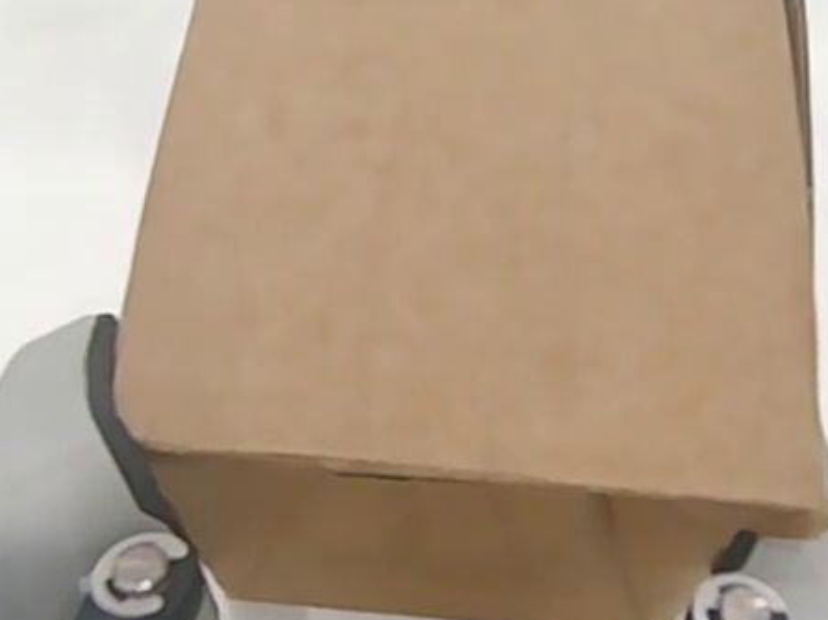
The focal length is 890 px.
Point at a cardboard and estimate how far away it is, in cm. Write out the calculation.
Location: (471, 302)
Opposite edges: (144, 210), (809, 275)
Apparent size = sqrt((809 - 144)^2 + (275 - 210)^2) = 668 px
Actual size: about 7.8 cm
Depth = focal length * actual size / apparent size = 890 * 7.8 / 668 = 10.4 cm
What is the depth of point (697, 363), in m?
0.096
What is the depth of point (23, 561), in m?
0.094
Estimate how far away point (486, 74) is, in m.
0.112
